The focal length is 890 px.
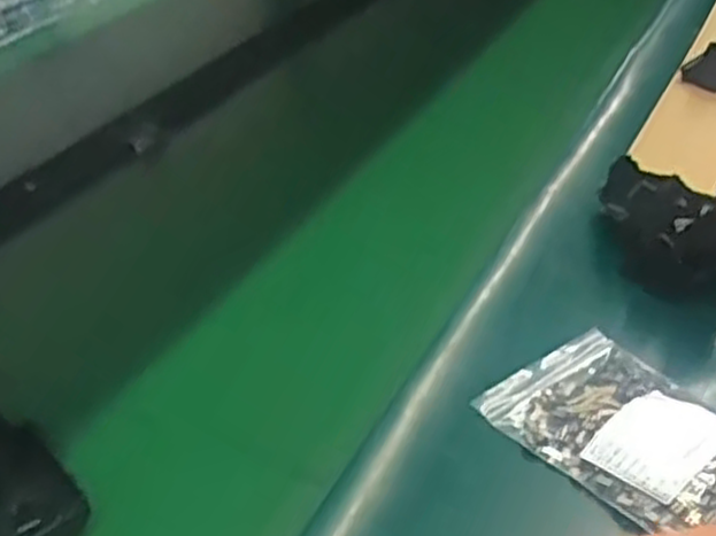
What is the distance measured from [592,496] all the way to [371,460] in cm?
10.4

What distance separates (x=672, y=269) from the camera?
52.6cm

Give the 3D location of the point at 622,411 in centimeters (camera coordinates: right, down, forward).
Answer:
(13.0, 7.0, 42.1)

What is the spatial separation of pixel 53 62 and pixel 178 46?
12.6 centimetres

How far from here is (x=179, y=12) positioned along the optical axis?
94.3cm

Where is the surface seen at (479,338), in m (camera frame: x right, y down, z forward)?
(0.070, 0.040, 0.500)

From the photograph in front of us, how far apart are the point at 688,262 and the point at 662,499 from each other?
19.1 centimetres

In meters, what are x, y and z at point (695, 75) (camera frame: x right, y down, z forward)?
(0.291, -0.166, 0.756)

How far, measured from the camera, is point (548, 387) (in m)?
0.449

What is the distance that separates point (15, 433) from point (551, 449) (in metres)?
0.243

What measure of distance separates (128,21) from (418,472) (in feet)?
2.130

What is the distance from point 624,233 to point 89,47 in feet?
1.885

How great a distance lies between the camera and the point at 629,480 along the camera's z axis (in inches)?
15.23

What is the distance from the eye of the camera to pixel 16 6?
35.45 inches

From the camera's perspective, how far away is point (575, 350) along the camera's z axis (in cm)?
47.0

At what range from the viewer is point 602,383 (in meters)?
0.452

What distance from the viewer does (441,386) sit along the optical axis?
45.3 centimetres

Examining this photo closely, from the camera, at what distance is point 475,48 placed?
1143 millimetres
